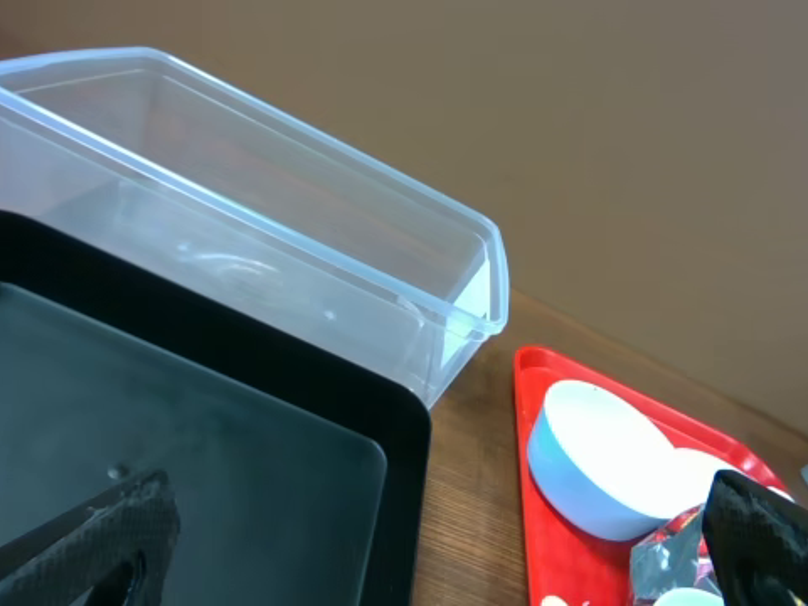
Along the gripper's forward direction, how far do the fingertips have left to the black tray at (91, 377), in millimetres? 162 millimetres from the fingertips.
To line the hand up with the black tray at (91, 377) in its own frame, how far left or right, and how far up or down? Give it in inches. Move the gripper 7.1 inches to the left and 3.3 inches down.
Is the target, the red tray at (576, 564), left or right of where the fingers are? The red tray at (576, 564)? right.
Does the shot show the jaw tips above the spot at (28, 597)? Yes.
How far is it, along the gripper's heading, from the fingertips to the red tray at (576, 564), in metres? Something like 0.158 metres.
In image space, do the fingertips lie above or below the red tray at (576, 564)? The fingertips appear above the red tray at (576, 564) in the image.
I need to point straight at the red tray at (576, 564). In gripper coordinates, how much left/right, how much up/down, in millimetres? Aligning the claw with the red tray at (576, 564) in the gripper frame takes 80 millimetres to the right and 216 millimetres down.
